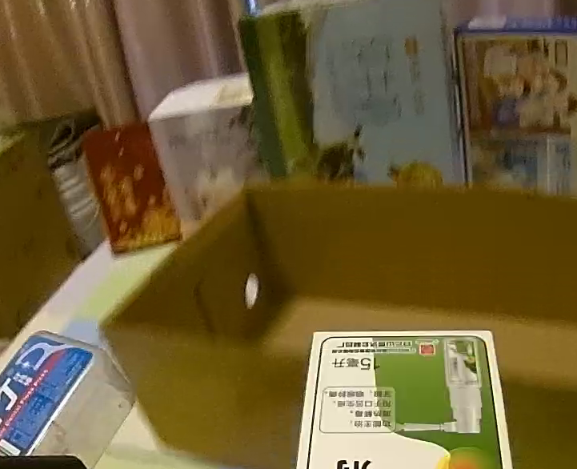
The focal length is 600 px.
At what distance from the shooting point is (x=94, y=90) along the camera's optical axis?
1.717 meters

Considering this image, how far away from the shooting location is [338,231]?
1.742 ft

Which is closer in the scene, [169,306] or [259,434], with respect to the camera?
[259,434]

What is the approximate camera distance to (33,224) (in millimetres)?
1428

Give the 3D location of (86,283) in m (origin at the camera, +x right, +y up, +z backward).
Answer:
(-0.262, -0.054, -0.745)

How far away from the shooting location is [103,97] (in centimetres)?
171.7

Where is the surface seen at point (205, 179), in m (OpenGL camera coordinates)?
(-0.098, 0.065, -0.697)

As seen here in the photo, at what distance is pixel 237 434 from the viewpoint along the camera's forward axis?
394 millimetres

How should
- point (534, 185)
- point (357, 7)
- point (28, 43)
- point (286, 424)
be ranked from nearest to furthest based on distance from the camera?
1. point (286, 424)
2. point (357, 7)
3. point (534, 185)
4. point (28, 43)

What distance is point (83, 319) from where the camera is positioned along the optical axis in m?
0.669

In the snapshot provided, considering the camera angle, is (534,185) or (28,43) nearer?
(534,185)

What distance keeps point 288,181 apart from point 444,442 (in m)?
0.555

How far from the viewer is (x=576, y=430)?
26.3 centimetres

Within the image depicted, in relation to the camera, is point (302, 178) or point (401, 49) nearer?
point (401, 49)

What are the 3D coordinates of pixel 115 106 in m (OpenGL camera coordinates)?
(-0.519, 0.389, -1.711)

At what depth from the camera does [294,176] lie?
0.660m

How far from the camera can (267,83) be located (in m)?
0.612

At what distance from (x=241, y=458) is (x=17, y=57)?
74.04 inches

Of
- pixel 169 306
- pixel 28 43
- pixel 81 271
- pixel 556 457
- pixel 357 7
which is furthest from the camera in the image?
pixel 28 43

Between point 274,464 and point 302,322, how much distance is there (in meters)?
0.187

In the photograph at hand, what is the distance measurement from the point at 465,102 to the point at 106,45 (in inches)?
52.27

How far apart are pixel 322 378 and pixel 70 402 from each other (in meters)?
0.106

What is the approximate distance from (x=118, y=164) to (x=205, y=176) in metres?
0.123
